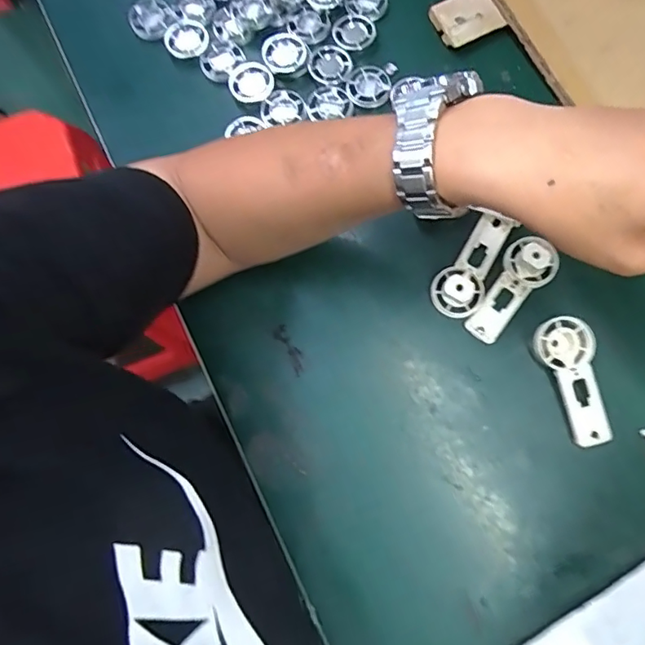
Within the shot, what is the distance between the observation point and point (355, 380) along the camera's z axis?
0.405 meters

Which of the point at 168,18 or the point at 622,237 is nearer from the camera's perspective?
the point at 622,237

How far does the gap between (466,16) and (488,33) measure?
0.081ft

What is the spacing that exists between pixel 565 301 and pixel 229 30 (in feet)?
1.257

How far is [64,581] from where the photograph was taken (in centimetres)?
22.1

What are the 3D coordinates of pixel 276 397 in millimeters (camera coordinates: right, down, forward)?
(-33, 56, 406)

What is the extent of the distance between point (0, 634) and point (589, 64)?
53.0cm

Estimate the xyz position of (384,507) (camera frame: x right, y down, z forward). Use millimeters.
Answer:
(46, 133, 382)

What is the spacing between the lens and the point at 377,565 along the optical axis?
37.5cm

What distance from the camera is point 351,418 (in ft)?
1.310

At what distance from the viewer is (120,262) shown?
0.307 metres

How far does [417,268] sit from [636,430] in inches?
8.01

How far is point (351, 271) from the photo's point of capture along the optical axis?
1.383ft

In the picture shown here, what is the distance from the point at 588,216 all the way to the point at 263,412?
272 mm

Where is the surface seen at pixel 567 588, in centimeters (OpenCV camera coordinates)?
(17.0, 18.3, 35.4)

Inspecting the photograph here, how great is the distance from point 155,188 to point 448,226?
0.219 metres

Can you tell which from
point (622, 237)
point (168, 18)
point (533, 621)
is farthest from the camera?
point (168, 18)

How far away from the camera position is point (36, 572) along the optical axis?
0.703 feet

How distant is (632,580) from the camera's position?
342 millimetres

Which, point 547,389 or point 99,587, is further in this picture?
point 547,389

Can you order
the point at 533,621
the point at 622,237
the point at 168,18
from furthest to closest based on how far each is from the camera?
1. the point at 168,18
2. the point at 533,621
3. the point at 622,237

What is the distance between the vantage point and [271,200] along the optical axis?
0.310 m
